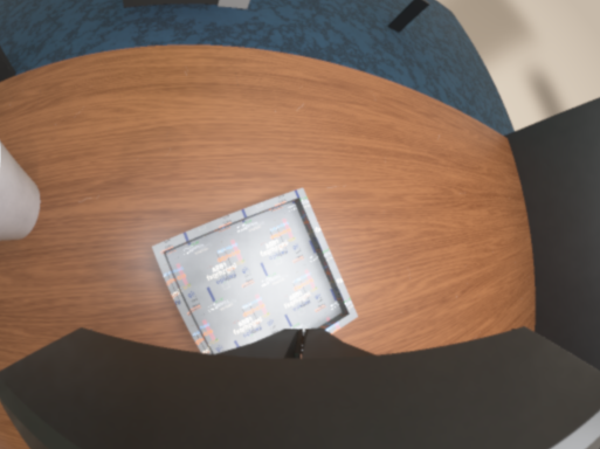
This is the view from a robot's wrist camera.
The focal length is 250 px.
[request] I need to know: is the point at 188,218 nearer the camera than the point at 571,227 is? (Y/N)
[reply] Y
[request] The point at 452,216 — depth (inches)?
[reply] 12.9
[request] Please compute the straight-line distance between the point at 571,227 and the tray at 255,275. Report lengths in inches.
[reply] 28.5
